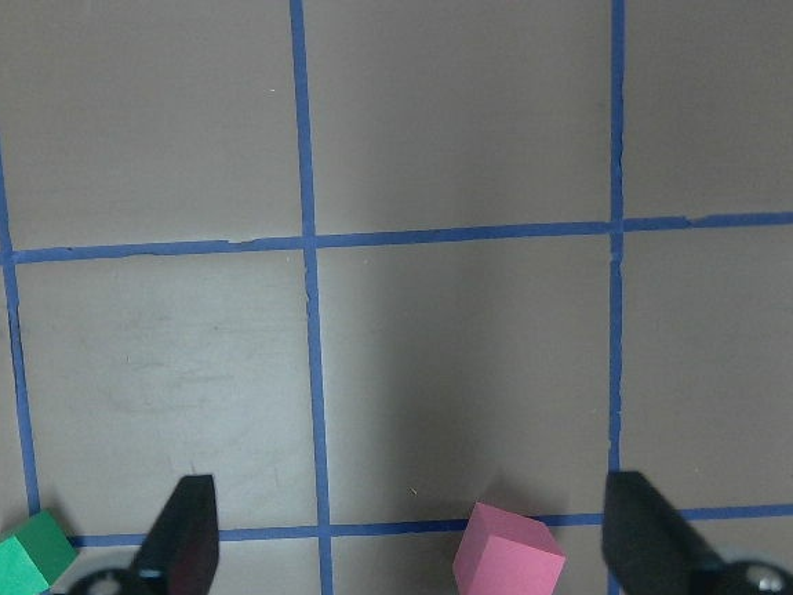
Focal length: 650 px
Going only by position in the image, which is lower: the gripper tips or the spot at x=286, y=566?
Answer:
the spot at x=286, y=566
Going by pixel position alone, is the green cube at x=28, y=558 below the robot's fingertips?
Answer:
yes
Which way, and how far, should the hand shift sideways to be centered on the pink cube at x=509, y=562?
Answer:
right by 89 millimetres
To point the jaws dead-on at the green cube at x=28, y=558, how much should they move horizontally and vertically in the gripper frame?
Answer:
left by 274 millimetres and down by 202 millimetres
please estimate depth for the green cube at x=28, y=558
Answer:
492 millimetres
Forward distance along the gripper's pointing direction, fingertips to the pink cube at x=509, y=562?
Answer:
279 millimetres
